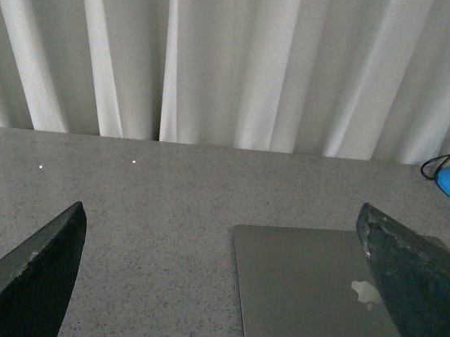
the laptop at pixel (307, 284) left/right of gripper: right
gripper-frame up/down to the laptop at pixel (307, 284): 28 cm down
